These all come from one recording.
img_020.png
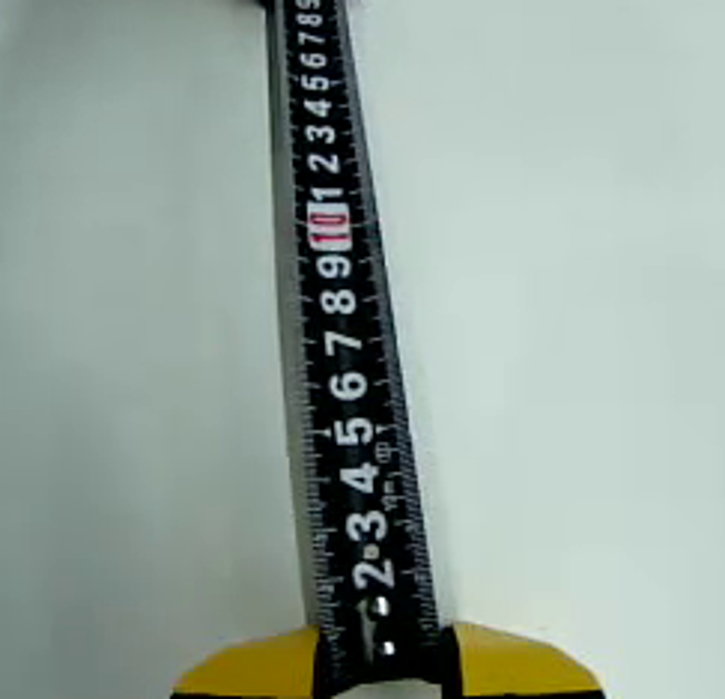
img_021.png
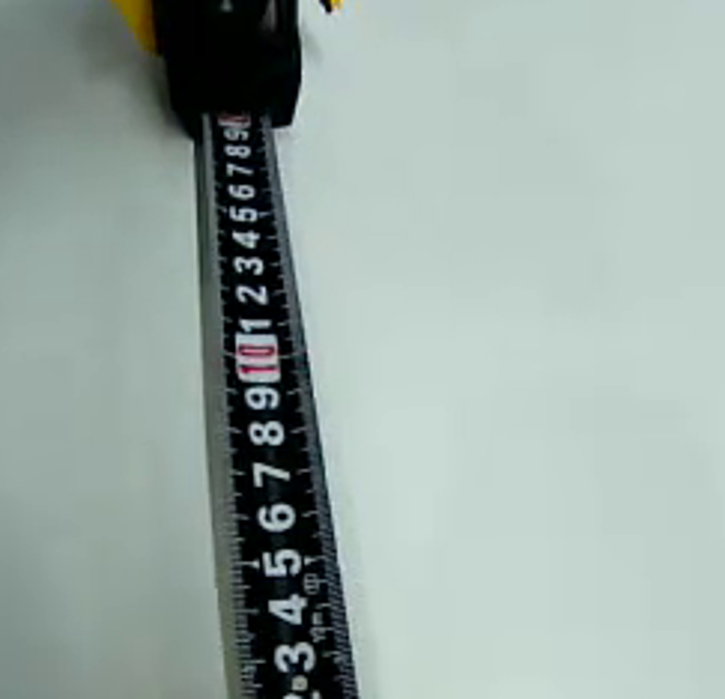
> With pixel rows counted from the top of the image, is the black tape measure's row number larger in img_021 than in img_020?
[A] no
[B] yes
B
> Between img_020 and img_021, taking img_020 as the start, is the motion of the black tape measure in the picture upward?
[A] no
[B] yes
A
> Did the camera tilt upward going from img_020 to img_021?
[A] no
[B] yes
B
